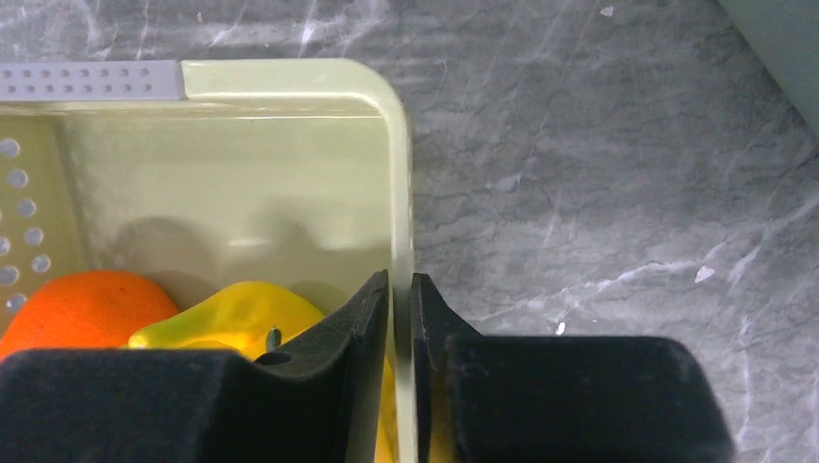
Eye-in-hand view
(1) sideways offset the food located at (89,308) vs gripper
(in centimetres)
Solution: Left: 14.1 centimetres.
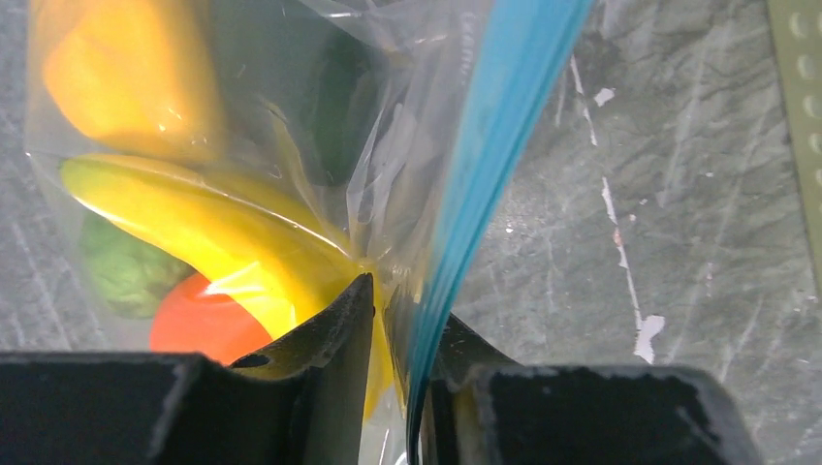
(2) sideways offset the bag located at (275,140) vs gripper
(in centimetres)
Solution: Left: 6.5 centimetres.
